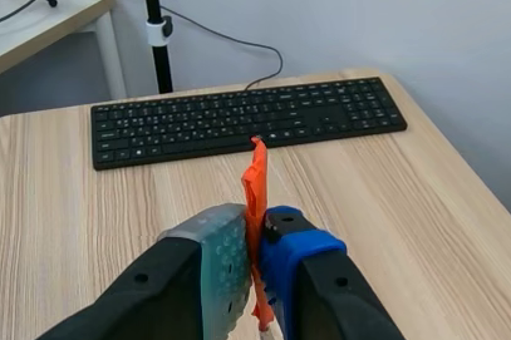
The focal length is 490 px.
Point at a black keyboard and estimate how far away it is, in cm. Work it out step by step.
Pixel: (246, 122)
Edge pixels: (90, 138), (394, 100)
Apparent size = sqrt((394 - 90)^2 + (138 - 100)^2) = 306 px
Real size ≈ 42.7 cm
Distance = focal length * real size / apparent size = 490 * 42.7 / 306 = 68.4 cm
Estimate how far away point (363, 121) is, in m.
0.697
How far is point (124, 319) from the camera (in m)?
0.076
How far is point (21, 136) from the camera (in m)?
0.645
